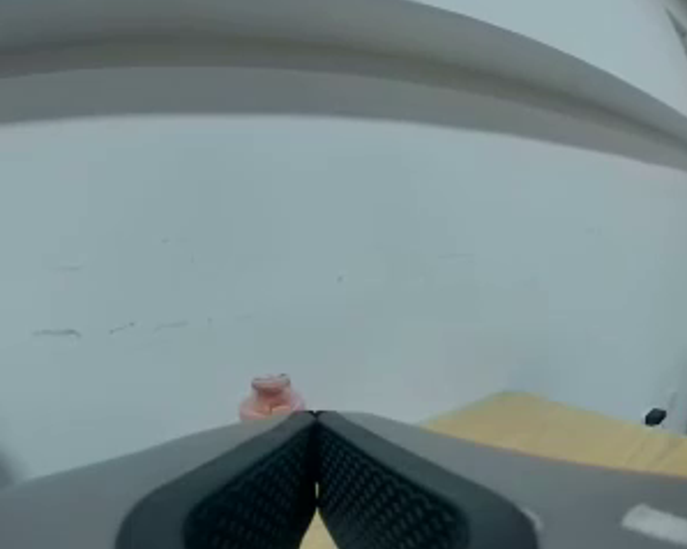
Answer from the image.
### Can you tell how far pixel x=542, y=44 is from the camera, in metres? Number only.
0.644

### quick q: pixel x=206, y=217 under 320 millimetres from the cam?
no

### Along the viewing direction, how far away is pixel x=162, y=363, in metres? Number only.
0.493

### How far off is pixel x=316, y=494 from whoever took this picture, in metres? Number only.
0.106

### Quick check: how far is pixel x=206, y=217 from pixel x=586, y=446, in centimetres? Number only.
70.1

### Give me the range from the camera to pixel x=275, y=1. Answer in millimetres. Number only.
476

